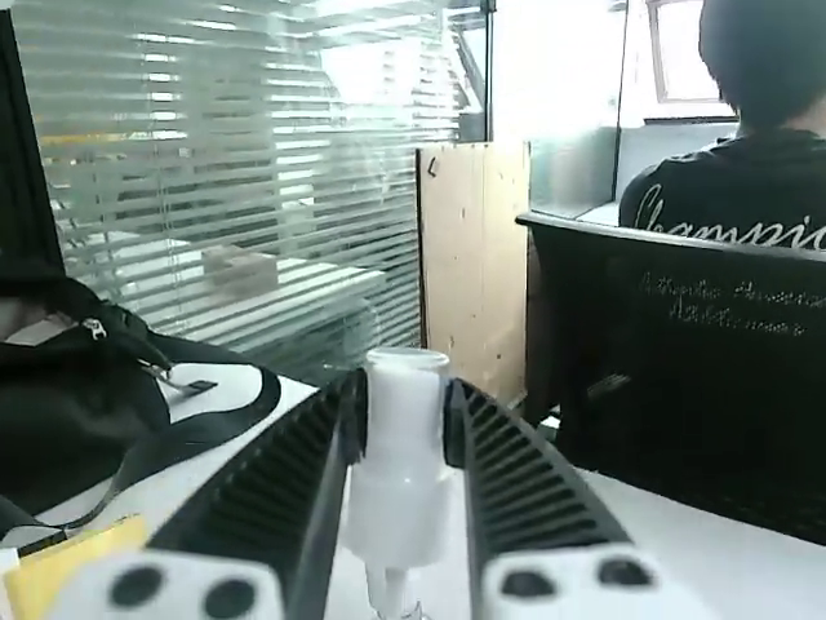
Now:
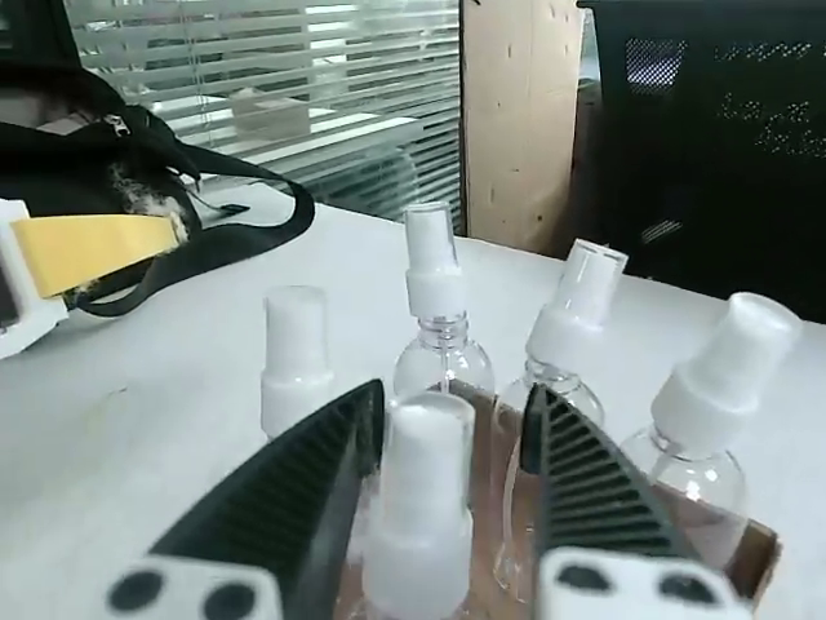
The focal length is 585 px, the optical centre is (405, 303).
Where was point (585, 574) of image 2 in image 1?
on the gripper
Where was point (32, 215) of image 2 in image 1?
[7, 429]
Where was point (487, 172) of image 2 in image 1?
[446, 319]
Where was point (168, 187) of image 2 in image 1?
[139, 379]
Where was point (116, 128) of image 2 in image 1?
[94, 332]
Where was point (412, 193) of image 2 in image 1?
[375, 340]
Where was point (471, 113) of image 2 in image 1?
[430, 269]
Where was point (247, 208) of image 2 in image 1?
[214, 384]
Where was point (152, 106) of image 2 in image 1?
[127, 285]
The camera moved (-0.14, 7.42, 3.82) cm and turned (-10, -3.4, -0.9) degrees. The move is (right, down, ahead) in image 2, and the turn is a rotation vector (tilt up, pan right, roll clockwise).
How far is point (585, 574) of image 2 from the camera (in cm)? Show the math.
In image 1: it moves with the camera, so can't triangulate
Estimated depth ~ 7.6 cm
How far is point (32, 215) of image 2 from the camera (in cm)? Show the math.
In image 1: (7, 429)
Lens distortion: small
Without the rotation = (7, 429) rotated by (10, 3.4, 0.9) degrees = (62, 317)
Shift in y = 317 - 215 = 102 px
Pixels from centre = 317 - 303 = 14 px
Depth = (focal length * move down - pixels from centre * move ahead) / shift = (585 * 7.42 - 14 * 3.82) / 102 = (4340.7 - 53.48) / 102 = 4287.22 / 102 = 42.0 cm
